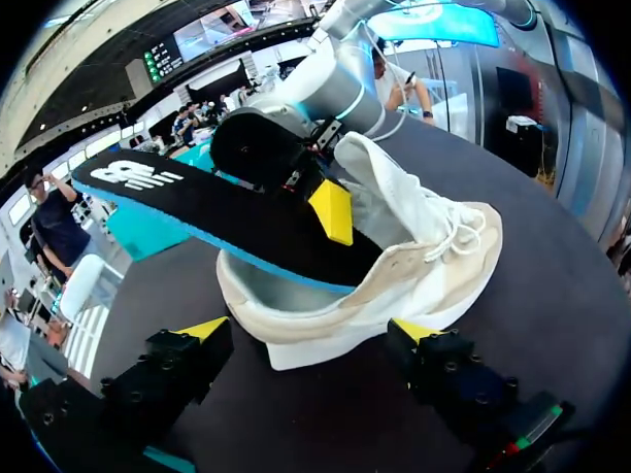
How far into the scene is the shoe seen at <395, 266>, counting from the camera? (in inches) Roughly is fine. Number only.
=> 5
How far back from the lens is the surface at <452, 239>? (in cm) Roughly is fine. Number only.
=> 14
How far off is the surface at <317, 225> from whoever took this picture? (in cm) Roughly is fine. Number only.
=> 14
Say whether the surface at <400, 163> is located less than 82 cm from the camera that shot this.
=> Yes
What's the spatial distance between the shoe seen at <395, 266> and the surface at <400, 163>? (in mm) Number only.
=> 365
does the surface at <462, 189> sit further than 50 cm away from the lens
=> No
